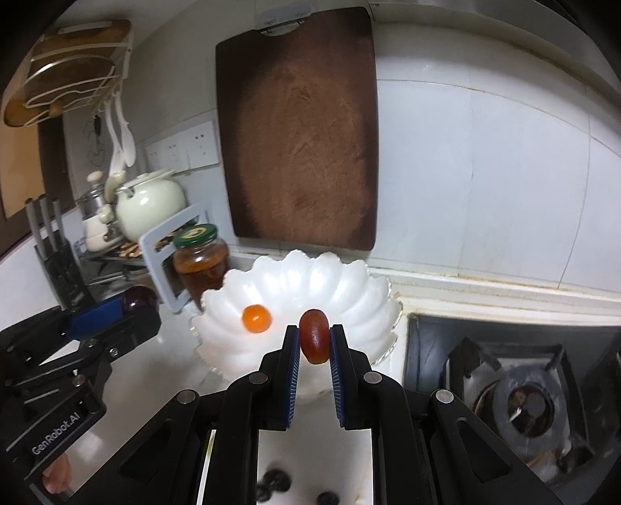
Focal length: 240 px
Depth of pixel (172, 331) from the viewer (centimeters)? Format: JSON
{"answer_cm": 37.0}

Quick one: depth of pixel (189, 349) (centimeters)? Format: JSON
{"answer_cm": 33.2}

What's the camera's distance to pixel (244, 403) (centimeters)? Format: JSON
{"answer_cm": 6.5}

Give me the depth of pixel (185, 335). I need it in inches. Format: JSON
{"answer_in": 14.2}

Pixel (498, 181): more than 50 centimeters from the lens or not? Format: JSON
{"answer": false}

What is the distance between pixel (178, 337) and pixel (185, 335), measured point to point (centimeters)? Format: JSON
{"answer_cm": 1.4}

